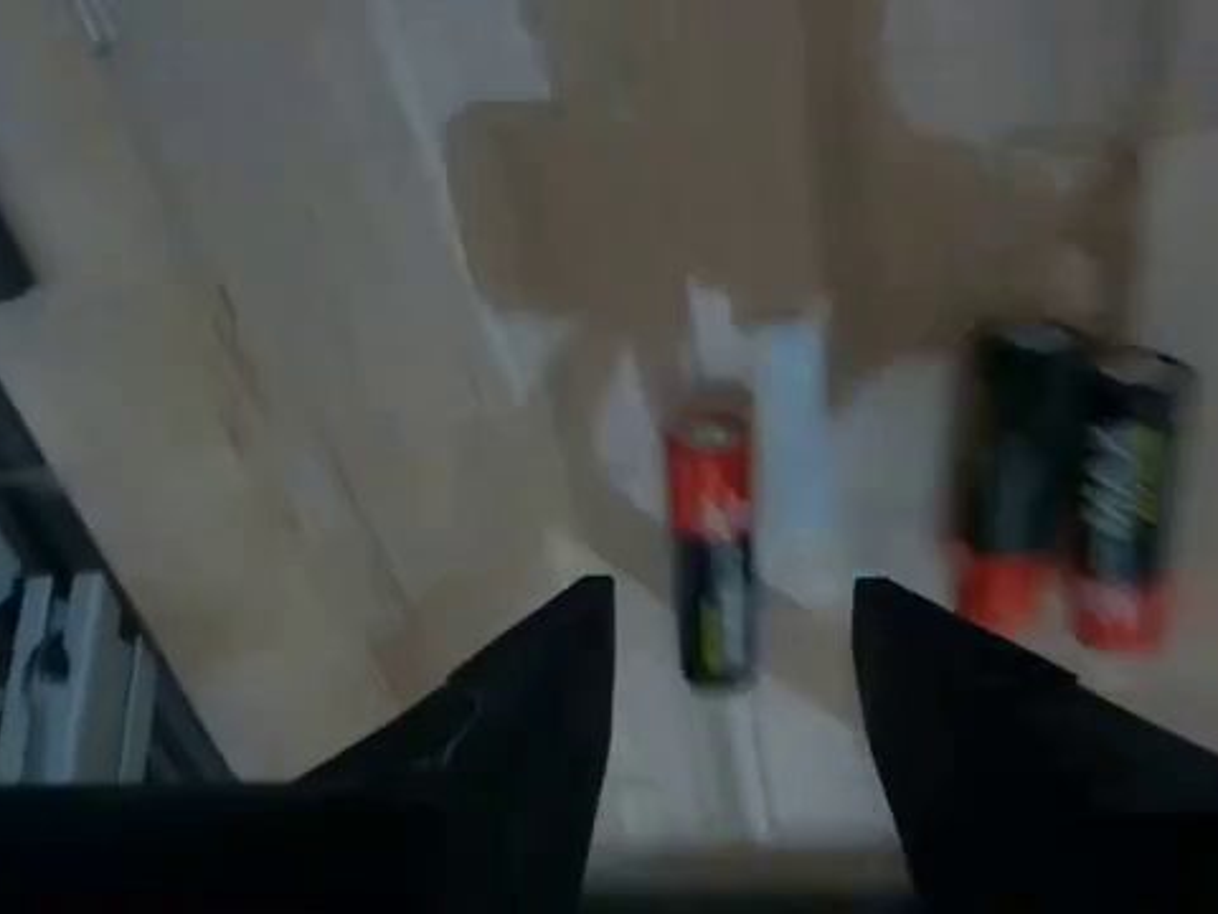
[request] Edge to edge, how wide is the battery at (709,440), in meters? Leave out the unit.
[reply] 0.012
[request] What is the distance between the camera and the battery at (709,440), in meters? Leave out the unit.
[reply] 0.124
